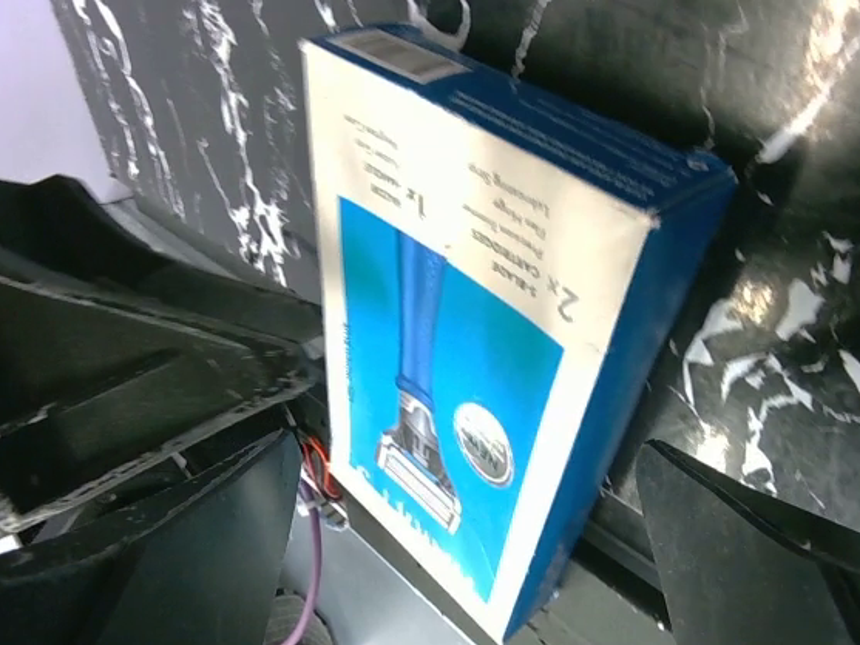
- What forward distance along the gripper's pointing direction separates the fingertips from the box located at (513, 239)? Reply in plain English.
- The approach depth from the fingertips to the box located at (513, 239) is about 3 cm.
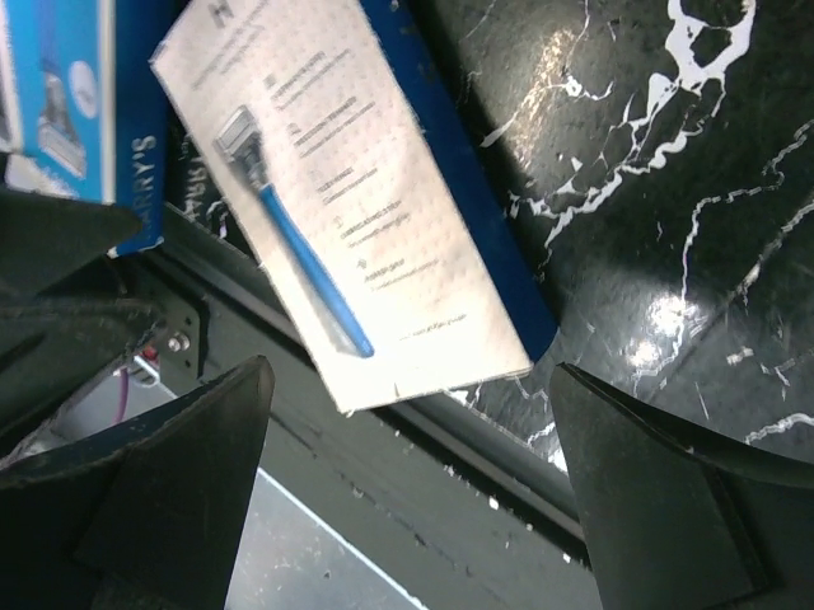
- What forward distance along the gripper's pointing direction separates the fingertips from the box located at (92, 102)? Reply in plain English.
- The approach depth from the fingertips to the box located at (92, 102) is about 17 cm.
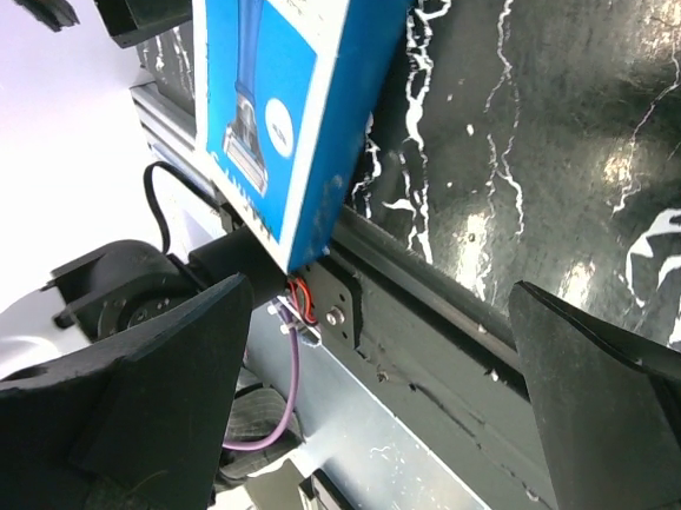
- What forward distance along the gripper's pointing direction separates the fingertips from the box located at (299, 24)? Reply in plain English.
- The approach depth from the fingertips to the box located at (299, 24) is about 10 cm.
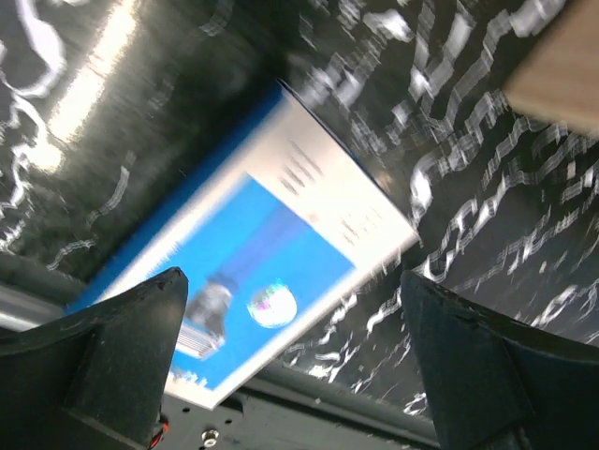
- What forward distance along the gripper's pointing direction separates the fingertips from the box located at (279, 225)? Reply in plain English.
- The approach depth from the fingertips to the box located at (279, 225) is about 5 cm.
